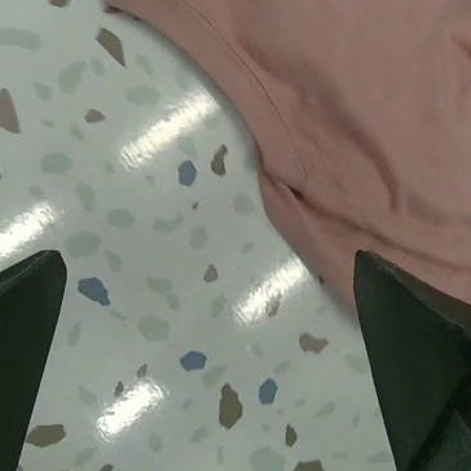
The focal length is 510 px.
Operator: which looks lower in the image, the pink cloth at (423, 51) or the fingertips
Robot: the fingertips
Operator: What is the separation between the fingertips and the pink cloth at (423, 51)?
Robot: 23.8cm
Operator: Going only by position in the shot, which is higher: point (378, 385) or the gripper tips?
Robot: the gripper tips
